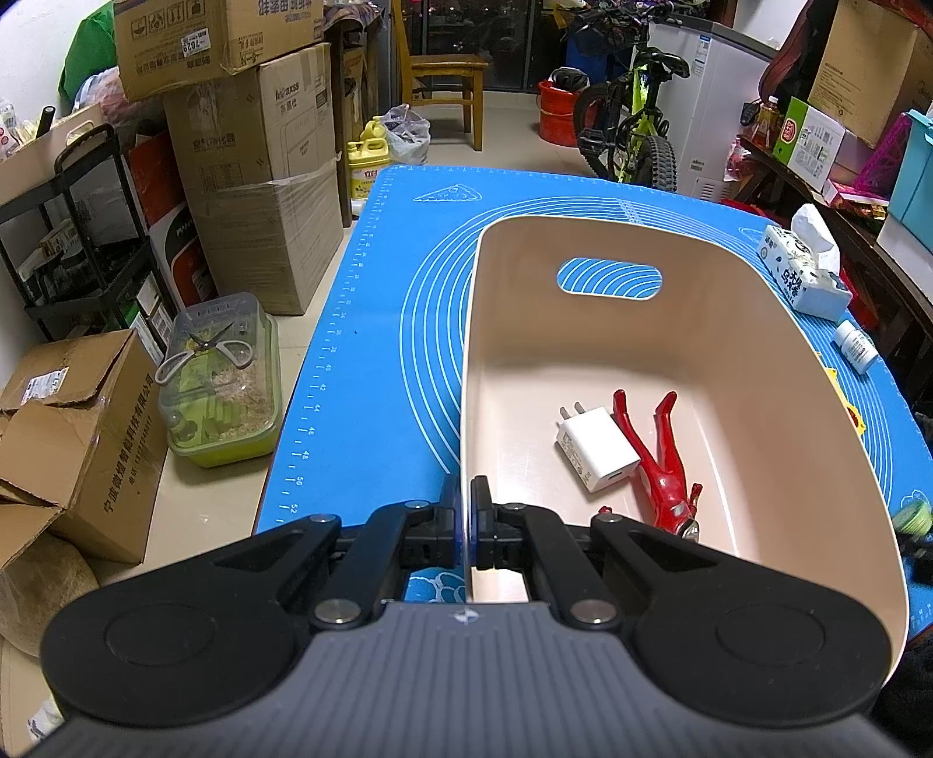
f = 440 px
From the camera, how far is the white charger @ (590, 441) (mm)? 266 millimeters.
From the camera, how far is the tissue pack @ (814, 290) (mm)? 400 millimeters.
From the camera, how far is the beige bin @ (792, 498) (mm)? 205 millimeters.
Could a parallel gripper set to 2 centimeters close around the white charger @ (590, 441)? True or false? False.
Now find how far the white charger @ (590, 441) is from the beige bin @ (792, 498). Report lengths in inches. 5.5 inches.
